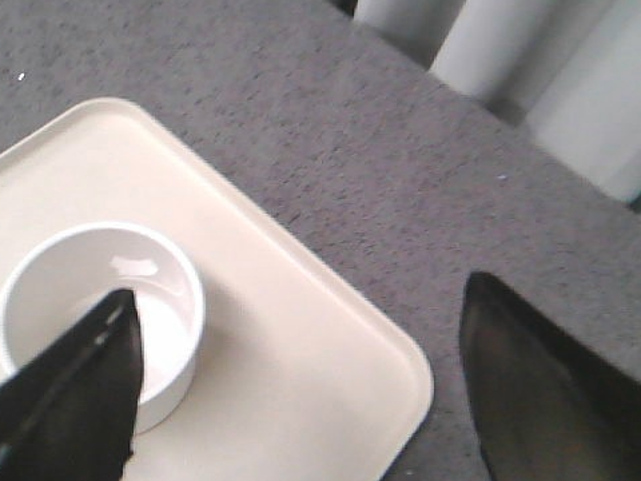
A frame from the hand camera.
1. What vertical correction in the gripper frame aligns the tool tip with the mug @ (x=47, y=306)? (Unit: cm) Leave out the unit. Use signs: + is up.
-14.0
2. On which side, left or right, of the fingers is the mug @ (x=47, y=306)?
left
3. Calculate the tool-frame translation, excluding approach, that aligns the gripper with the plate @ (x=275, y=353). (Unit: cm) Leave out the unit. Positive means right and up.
-1.7, -18.3
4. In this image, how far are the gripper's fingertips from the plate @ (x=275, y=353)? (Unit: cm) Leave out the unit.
29.5
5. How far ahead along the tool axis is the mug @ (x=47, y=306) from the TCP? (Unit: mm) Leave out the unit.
216
